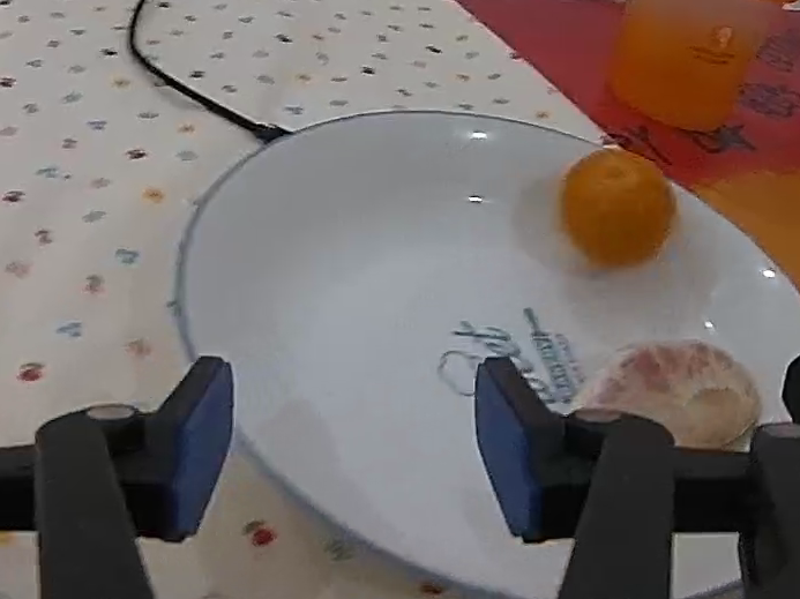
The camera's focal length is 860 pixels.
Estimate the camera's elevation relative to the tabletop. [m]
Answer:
about 0.193 m
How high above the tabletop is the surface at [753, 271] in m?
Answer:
about 0.035 m
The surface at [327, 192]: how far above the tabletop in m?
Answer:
about 0.026 m
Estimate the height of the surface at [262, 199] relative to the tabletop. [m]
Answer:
about 0.032 m
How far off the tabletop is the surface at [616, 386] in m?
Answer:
about 0.026 m
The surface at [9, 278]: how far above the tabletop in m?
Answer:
about 0.000 m
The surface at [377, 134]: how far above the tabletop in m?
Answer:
about 0.036 m
